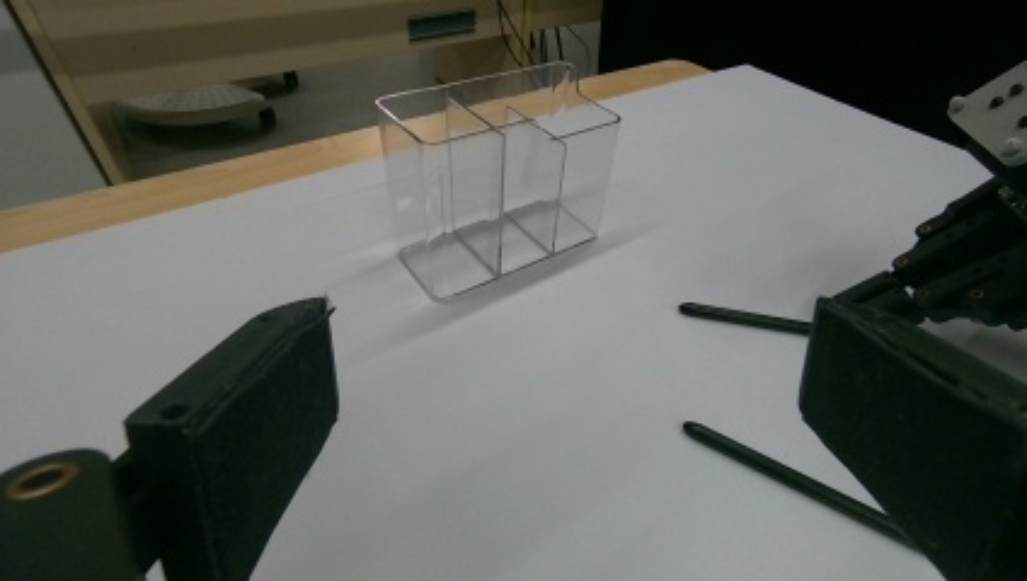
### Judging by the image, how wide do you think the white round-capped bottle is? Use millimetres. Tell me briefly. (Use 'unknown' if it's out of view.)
unknown

